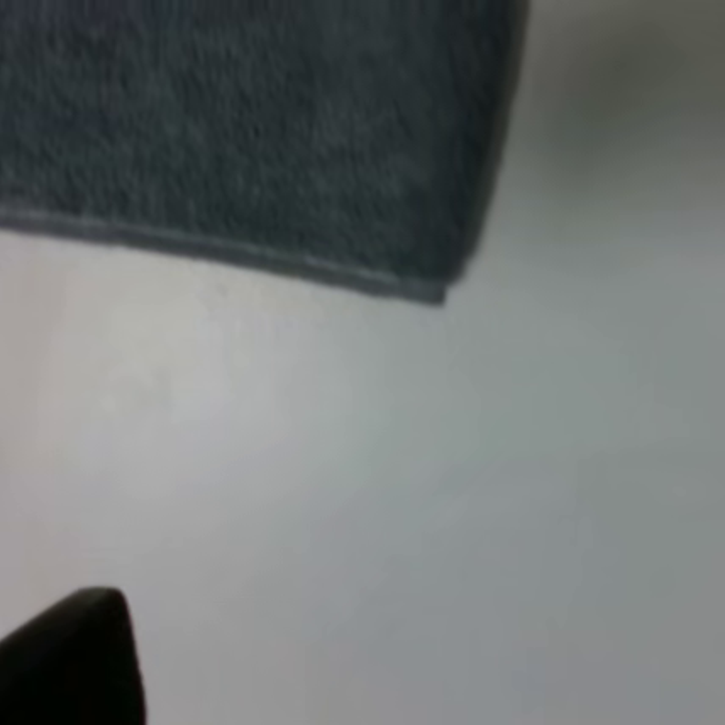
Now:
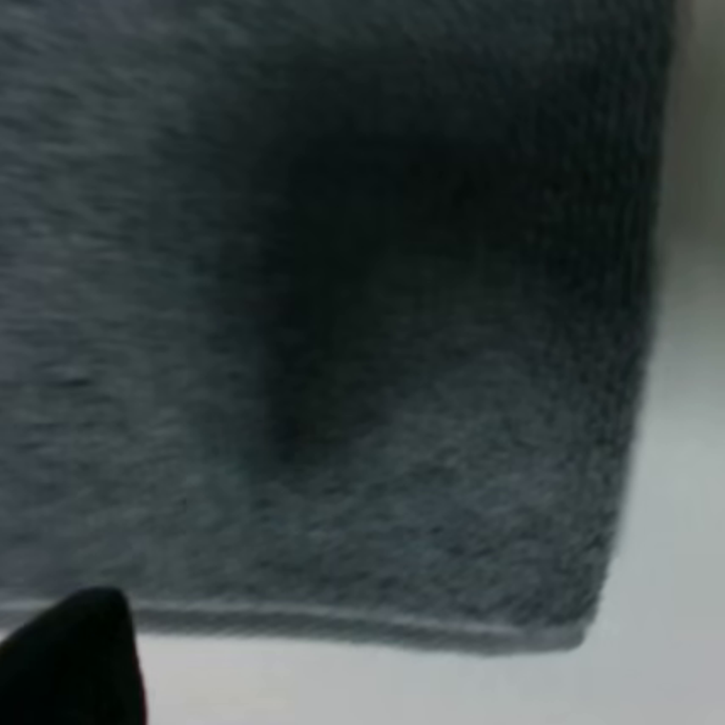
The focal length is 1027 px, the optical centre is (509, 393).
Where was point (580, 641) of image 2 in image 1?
[443, 298]
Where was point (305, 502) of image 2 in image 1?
[252, 155]
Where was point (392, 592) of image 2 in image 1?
[307, 238]
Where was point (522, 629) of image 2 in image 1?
[398, 277]
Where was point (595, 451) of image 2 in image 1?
[460, 145]
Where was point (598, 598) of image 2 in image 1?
[461, 267]
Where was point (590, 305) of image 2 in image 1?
[466, 31]
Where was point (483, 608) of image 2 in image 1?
[371, 257]
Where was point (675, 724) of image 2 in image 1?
[501, 375]
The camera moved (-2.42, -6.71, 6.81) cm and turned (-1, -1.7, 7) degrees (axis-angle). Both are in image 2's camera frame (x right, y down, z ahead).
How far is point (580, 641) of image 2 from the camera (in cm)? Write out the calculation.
Same point in image 1: (443, 298)
Lens distortion: small
Corrected for the turn = (443, 298) rotated by (1, 1.7, -7) degrees = (461, 287)
Disparity in y = 287 − 641 = -354 px
Pixels from centre = 287 − 393 = -106 px
Depth = (focal length × move down − pixels from centre × move ahead) ÷ disparity = (1027 × (-6.71) − (-106) × 6.81) ÷ (-354) = (-6891.17 − (-721.86)) ÷ (-354) = -6169.31 ÷ (-354) = 17.4 cm
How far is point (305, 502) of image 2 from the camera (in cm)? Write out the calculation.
Same point in image 1: (252, 155)
Lens distortion: small
Corrected for the turn = (252, 155) rotated by (1, 1.7, -7) degrees = (255, 169)
Disparity in y = 169 − 502 = -333 px
Pixels from centre = 169 − 393 = -224 px
Depth = (focal length × move down − pixels from centre × move ahead) ÷ disparity = (1027 × (-6.71) − (-224) × 6.81) ÷ (-333) = (-6891.17 − (-1525.44)) ÷ (-333) = -5365.73 ÷ (-333) = 16.1 cm
